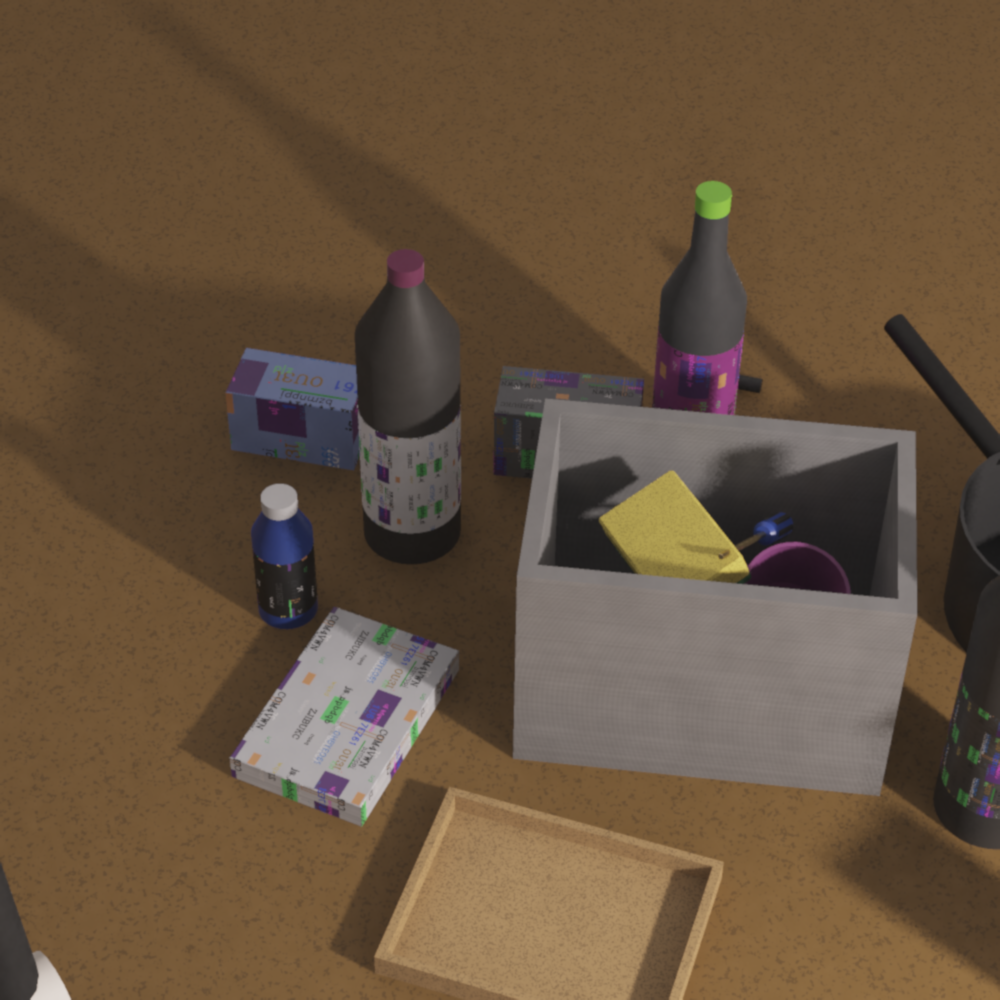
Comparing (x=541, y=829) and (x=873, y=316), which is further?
(x=873, y=316)

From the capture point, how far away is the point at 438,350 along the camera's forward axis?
187.3 centimetres

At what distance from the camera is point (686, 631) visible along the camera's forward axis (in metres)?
1.744

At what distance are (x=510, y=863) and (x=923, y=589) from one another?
1.552 ft

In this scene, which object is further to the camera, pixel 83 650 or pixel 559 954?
pixel 83 650

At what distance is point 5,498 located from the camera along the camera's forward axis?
82.15 inches

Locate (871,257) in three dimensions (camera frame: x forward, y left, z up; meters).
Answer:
(2.344, -0.381, 0.249)

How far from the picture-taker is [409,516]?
1989 millimetres

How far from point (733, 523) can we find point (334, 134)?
0.798 meters

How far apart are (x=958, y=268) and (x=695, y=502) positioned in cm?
65.6

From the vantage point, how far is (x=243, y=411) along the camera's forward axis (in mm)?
2094

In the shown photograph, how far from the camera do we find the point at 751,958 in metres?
1.745

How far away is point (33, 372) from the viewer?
220.8 cm

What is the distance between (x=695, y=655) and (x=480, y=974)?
29.3 cm

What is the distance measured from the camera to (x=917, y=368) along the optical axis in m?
2.036

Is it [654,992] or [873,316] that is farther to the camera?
[873,316]

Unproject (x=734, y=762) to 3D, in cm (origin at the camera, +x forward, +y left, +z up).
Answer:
(184.8, -19.0, -21.2)
